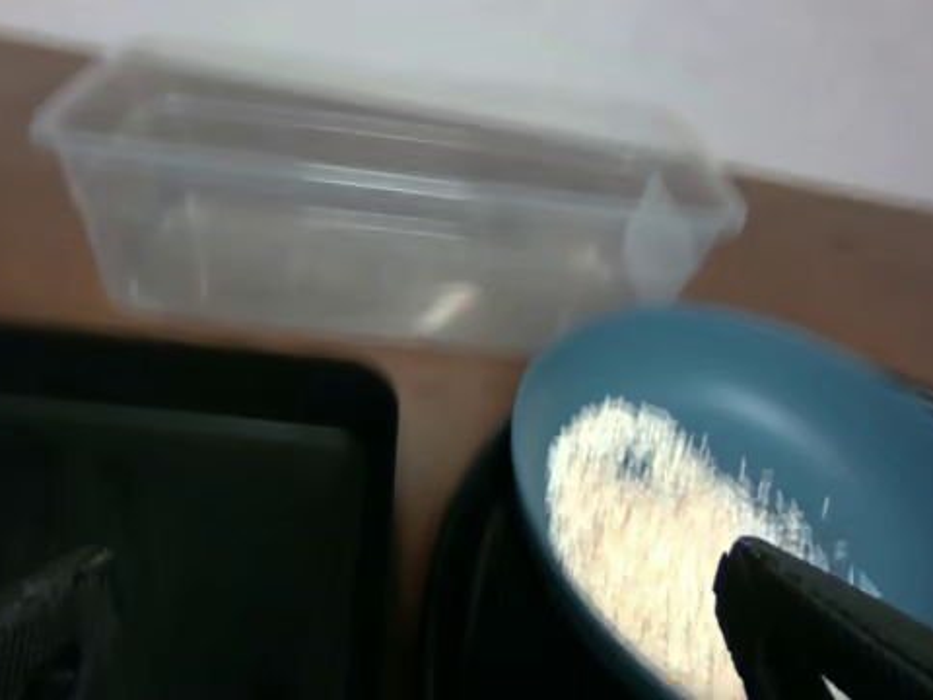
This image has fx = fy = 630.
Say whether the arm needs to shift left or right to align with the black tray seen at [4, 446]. left
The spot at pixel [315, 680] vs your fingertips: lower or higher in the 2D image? lower
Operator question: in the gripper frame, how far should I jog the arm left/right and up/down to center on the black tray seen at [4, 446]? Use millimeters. 172 mm left and 77 mm down
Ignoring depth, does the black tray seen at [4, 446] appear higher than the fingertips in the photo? yes
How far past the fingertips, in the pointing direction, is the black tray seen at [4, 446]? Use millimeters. around 144 mm
